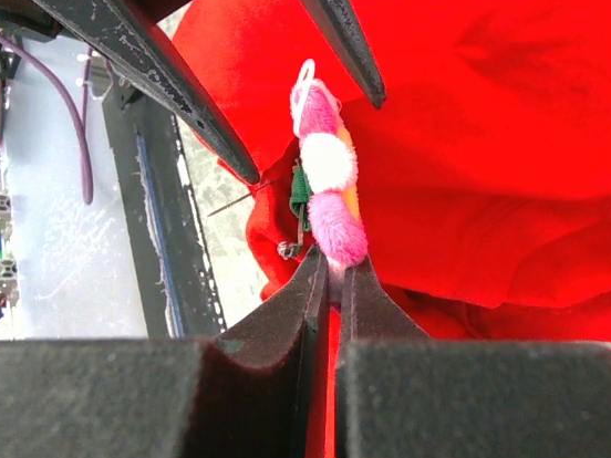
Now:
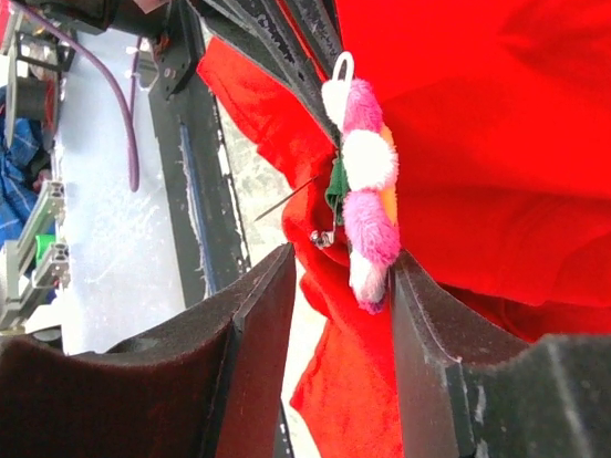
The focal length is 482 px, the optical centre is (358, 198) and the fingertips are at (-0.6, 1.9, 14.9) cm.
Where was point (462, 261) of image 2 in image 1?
[422, 263]
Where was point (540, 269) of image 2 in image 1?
[497, 271]
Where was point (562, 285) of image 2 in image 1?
[518, 287]
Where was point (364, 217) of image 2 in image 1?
[329, 219]
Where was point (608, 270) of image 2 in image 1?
[562, 272]
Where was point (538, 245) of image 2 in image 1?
[497, 251]
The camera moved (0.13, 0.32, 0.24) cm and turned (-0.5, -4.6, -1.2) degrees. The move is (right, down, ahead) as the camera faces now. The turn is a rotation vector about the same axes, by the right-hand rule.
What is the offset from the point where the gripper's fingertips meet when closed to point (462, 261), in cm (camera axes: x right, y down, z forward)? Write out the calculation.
Same point in image 1: (422, 263)
Lens distortion: small
Without the rotation = (422, 263) rotated by (0.5, 4.6, 1.2) degrees = (460, 261)
Disparity in x = 460 - 462 = -2 px, too small to triangulate
Estimated depth ≈ 20.0 cm
Right of the camera = (x - centre x) × depth / focal length = (462 - 358) × 20.0 / 482 = 4.3 cm
Down from the camera = (y - centre y) × depth / focal length = (261 - 198) × 20.0 / 482 = 2.6 cm
From the fingertips = (right, down, depth) - fingertips = (4.3, 2.6, 20.0) - (-0.6, 1.9, 14.9) = (4.9, 0.7, 5.1) cm
Between the fingers? no
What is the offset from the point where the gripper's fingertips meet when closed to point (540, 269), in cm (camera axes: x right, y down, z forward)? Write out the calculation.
Same point in image 1: (497, 271)
Lens distortion: small
Without the rotation = (497, 271) rotated by (0.5, 4.6, 1.2) degrees = (538, 272)
Disparity in y = 272 - 269 = 3 px, too small to triangulate
Estimated depth ≈ 19.6 cm
Right of the camera = (x - centre x) × depth / focal length = (540 - 358) × 19.6 / 482 = 7.4 cm
Down from the camera = (y - centre y) × depth / focal length = (269 - 198) × 19.6 / 482 = 2.9 cm
From the fingertips = (right, down, depth) - fingertips = (7.4, 2.9, 19.6) - (-0.6, 1.9, 14.9) = (8.0, 1.0, 4.7) cm
Between the fingers? no
